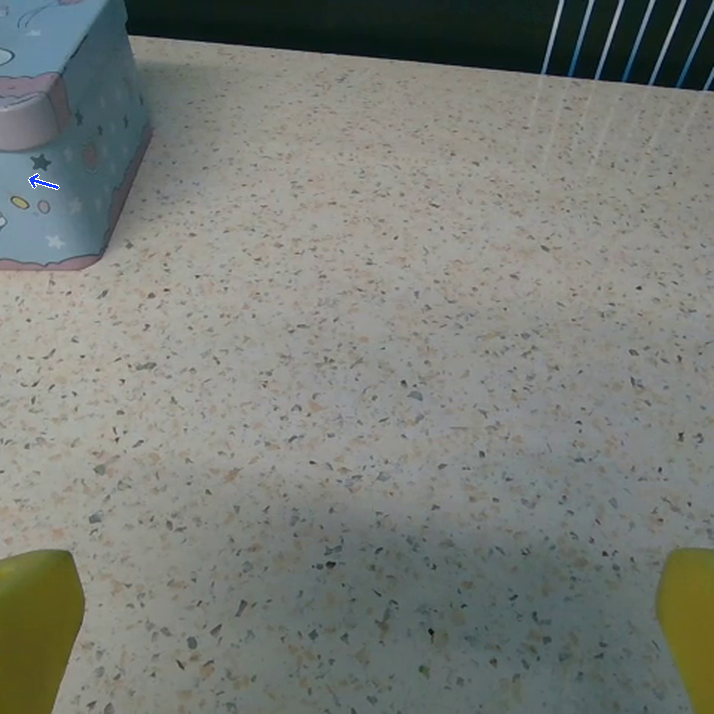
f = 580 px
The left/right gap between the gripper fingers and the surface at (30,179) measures 12.6 cm to the left.
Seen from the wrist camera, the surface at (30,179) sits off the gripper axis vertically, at 3.8 cm up.
